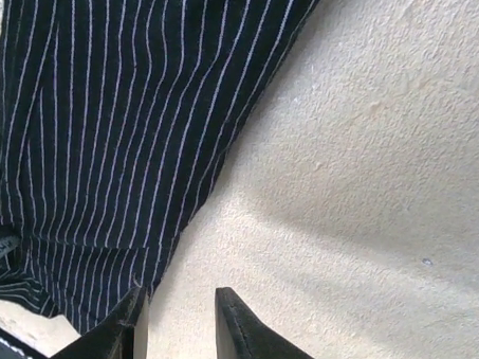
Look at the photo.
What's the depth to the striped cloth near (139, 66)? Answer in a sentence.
In this image, the depth of the striped cloth is roughly 0.146 metres.
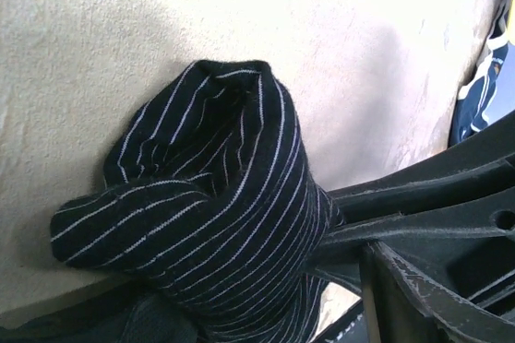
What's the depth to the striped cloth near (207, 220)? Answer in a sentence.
In this image, the depth of the striped cloth near (207, 220) is roughly 0.098 metres.
